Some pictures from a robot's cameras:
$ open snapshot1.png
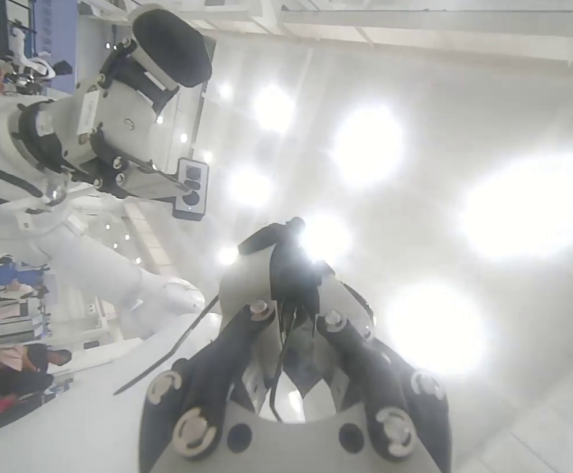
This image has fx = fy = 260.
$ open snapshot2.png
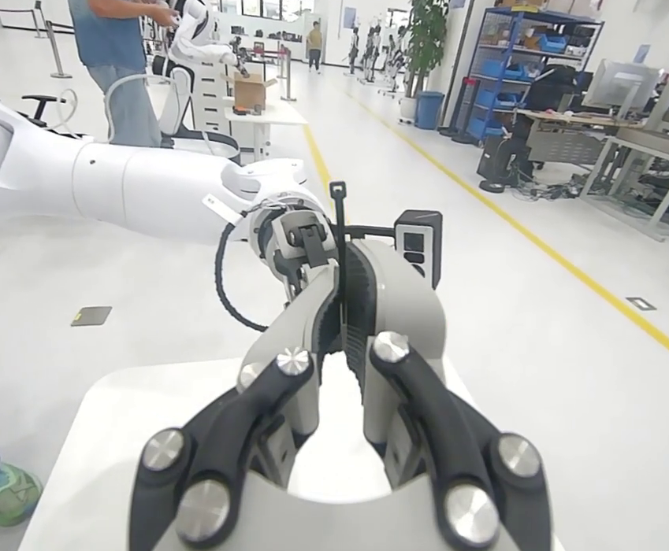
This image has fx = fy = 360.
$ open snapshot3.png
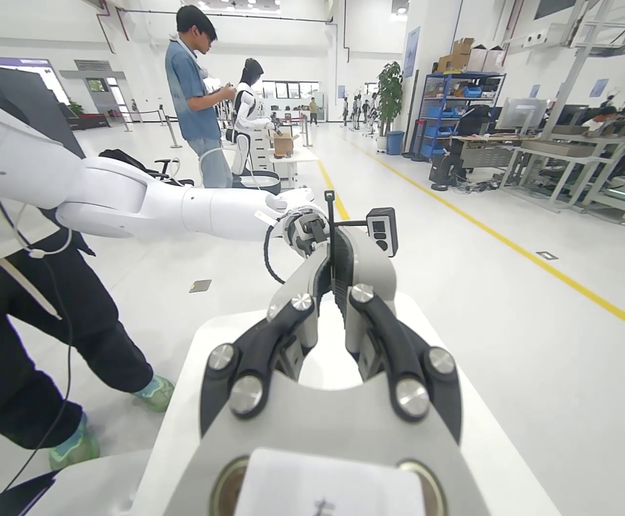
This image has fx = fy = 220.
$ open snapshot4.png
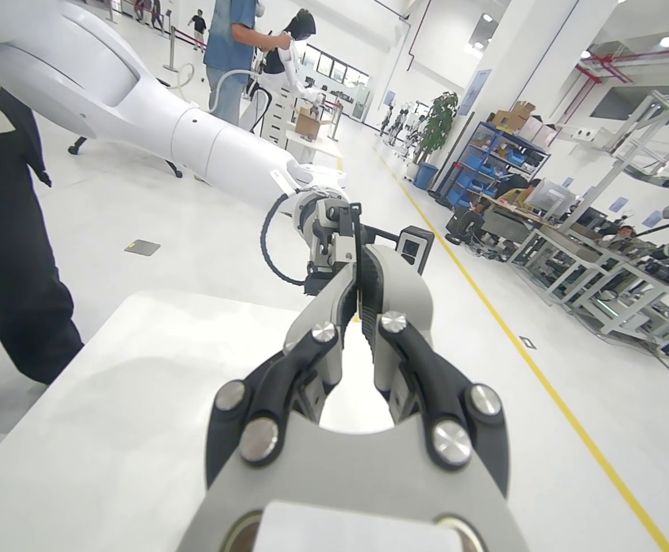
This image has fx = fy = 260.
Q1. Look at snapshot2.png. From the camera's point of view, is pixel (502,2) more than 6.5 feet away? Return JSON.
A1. {"value": true}

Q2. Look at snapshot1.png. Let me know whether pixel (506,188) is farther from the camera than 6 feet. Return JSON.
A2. {"value": true}

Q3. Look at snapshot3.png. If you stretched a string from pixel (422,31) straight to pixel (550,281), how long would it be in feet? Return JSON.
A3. {"value_ft": 15.0}

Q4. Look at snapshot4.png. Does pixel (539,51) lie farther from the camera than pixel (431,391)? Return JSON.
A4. {"value": true}

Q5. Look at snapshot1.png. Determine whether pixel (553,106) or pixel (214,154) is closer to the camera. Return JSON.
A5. {"value": "pixel (553,106)"}

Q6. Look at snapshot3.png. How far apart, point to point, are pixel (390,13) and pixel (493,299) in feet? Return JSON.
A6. {"value_ft": 24.8}

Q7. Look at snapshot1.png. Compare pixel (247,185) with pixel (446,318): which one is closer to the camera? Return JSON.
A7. {"value": "pixel (446,318)"}

